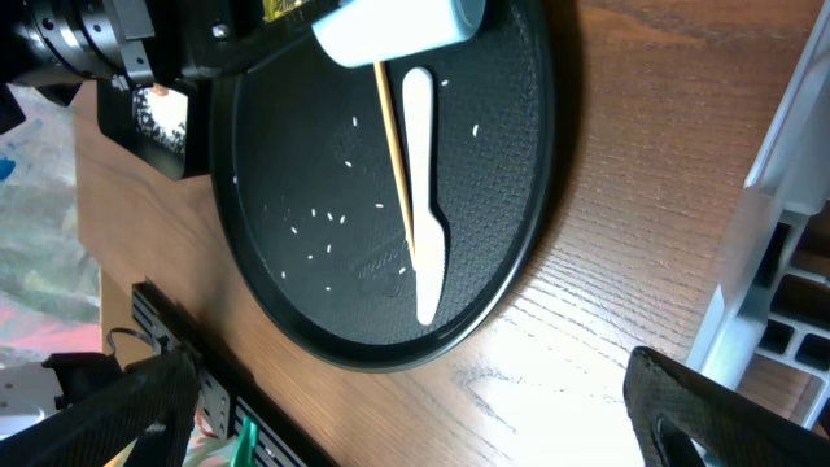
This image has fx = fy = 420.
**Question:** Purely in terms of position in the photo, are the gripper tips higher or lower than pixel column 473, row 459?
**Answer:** In the photo, the gripper tips appear higher than pixel column 473, row 459.

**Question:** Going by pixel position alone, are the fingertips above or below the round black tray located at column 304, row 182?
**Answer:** The fingertips appear below the round black tray located at column 304, row 182 in the shot.

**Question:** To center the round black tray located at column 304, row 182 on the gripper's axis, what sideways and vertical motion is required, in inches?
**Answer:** Shift 3.8 inches left and 1.7 inches down.

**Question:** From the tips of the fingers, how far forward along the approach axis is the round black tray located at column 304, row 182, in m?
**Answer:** Close to 0.282 meters.

